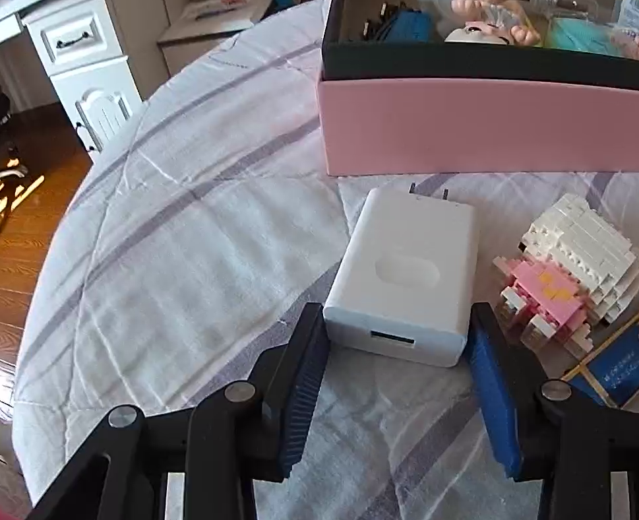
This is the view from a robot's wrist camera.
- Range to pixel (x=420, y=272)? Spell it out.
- eleven centimetres
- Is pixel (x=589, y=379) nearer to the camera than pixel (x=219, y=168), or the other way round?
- pixel (x=589, y=379)
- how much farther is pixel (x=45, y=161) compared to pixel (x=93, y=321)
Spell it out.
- one hundred thirty-one centimetres
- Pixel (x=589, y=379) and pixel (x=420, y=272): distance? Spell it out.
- six centimetres
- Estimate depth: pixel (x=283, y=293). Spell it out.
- thirteen centimetres
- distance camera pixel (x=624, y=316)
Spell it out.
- eleven centimetres
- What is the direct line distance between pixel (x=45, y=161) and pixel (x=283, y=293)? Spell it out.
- one hundred eighty-two centimetres
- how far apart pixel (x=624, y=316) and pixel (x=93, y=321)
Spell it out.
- nineteen centimetres
